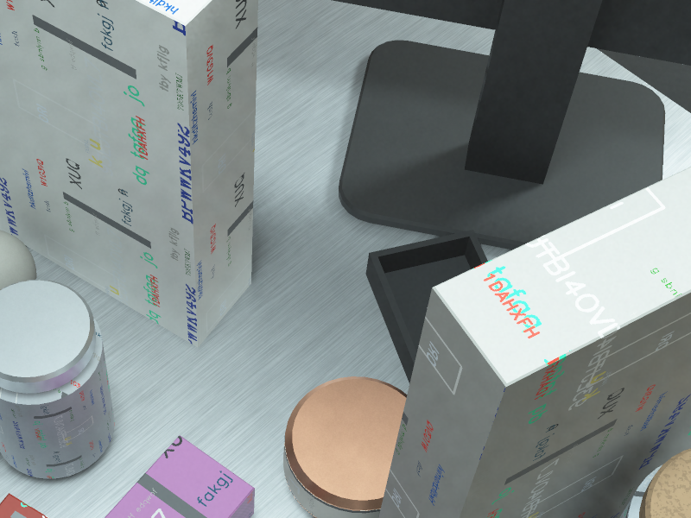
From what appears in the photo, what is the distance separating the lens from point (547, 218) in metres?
0.86

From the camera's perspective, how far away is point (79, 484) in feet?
2.40

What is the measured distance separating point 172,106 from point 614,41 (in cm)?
31.4

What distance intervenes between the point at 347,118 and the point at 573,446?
0.40 m

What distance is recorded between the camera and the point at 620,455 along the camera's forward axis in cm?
62.5

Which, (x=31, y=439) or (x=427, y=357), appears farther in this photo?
(x=31, y=439)

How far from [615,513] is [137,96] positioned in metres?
0.35

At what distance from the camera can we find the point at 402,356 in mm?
789

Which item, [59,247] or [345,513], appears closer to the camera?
[345,513]

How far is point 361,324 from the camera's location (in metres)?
0.81

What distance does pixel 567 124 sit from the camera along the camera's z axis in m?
0.91

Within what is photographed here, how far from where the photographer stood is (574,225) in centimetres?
50.8

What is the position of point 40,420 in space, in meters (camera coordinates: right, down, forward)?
(-0.161, 0.085, 0.668)

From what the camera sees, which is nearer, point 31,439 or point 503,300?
point 503,300

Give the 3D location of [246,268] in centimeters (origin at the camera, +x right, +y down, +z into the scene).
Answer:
(-6.2, 0.6, 79.7)

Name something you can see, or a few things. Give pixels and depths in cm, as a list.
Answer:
- monitor (516, 120): 82.8 cm
- can (343, 446): 71.8 cm

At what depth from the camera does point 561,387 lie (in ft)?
1.63

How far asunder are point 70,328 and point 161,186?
0.290 ft
